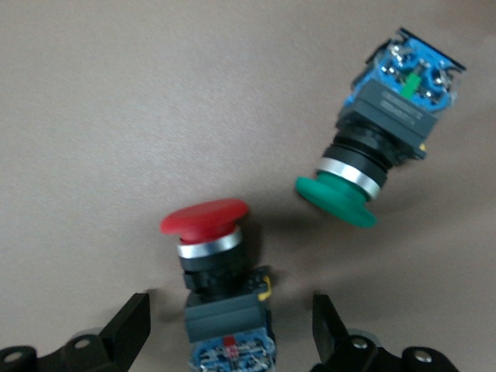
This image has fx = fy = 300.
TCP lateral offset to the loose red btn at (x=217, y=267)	0.004 metres to the left
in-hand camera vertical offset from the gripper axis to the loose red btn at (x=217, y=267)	0.032 metres up
